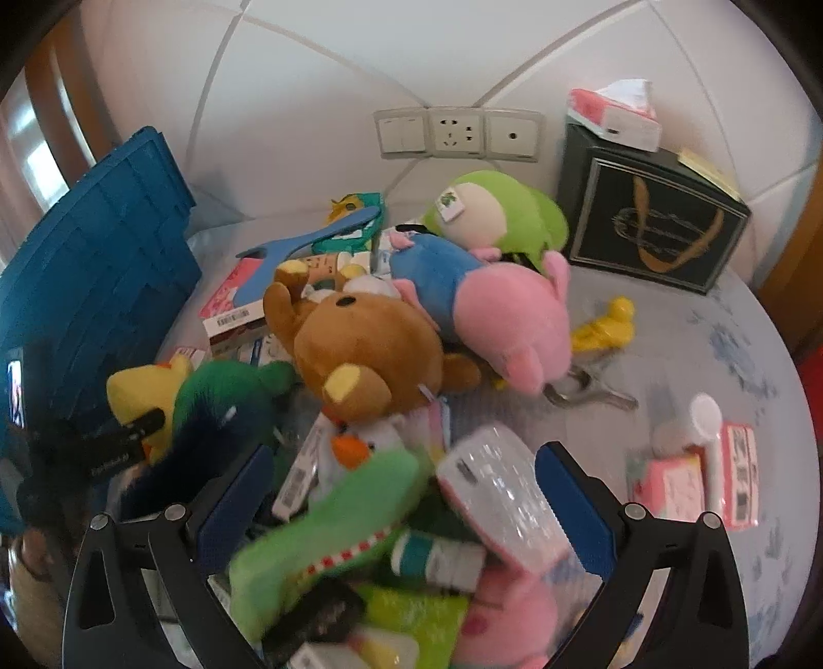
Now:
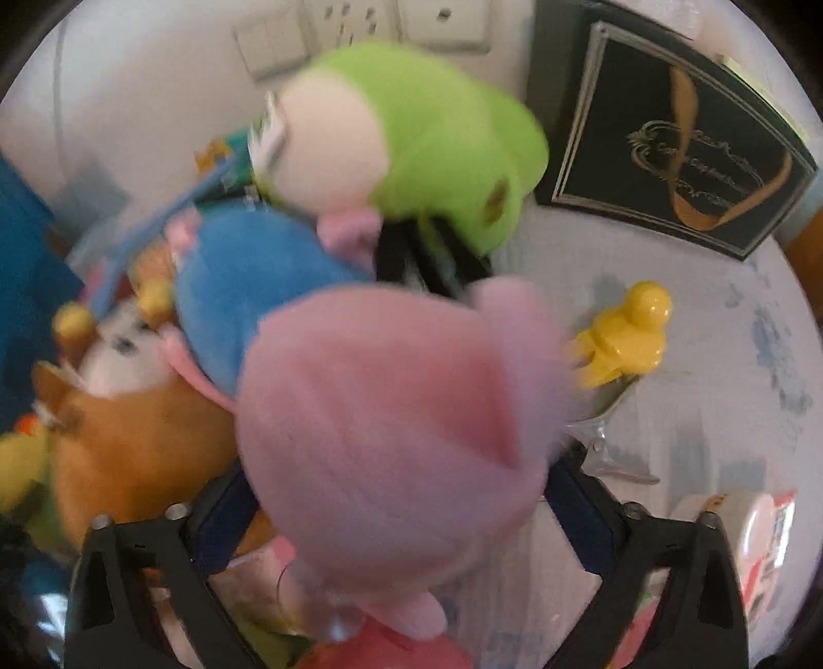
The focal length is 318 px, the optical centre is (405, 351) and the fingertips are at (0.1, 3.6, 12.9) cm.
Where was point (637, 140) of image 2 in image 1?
[617, 220]
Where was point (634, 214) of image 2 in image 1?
[620, 267]
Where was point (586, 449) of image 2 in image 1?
[591, 378]
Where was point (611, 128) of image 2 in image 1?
[602, 215]
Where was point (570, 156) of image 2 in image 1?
[581, 232]
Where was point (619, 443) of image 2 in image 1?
[610, 381]
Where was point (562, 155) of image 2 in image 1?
[575, 232]
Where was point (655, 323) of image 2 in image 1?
[624, 317]
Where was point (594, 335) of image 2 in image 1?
[592, 325]
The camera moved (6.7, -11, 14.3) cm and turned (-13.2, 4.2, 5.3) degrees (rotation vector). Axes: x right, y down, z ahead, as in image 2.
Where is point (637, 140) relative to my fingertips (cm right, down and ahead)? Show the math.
Same point in image 1: (617, 220)
Lens distortion: large, but it mostly cancels out here
Corrected for the turn = (617, 220) rotated by (13.2, -4.2, -5.3) degrees = (594, 112)
Parallax in x = 594 - 637 = -43 px
Pixels from centre = 594 - 405 = 189 px
Depth = (focal length * move right - pixels from centre * move ahead) / parallax = (318 * 6.7 - 189 * 14.3) / (-43) = (2130.6 - 2702.7) / (-43) = -572.1 / (-43) = 13.3 cm
Right of the camera ≈ 15.4 cm
Down from the camera ≈ -14.0 cm
Offset = (right, down, depth) - fingertips = (15.4, -14.0, 13.3) - (0.1, 3.6, 12.9) = (15.3, -17.6, 0.4) cm
Between the fingers? no
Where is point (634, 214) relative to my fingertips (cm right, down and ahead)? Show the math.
Same point in image 1: (620, 267)
Lens distortion: large, but it mostly cancels out here
Corrected for the turn = (620, 267) rotated by (13.2, -4.2, -5.3) degrees = (594, 168)
Parallax in y = 168 - 214 = -46 px
Pixels from centre = 168 - 351 = -183 px
Depth = (focal length * move down - pixels from centre * move ahead) / parallax = (318 * (-11) - (-183) * 14.3) / (-46) = (-3498 - (-2616.9)) / (-46) = -881.1 / (-46) = 19.2 cm
Right of the camera ≈ 18.8 cm
Down from the camera ≈ -11.2 cm
Offset = (right, down, depth) - fingertips = (18.8, -11.2, 19.2) - (0.1, 3.6, 12.9) = (18.7, -14.8, 6.3) cm
Between the fingers? no
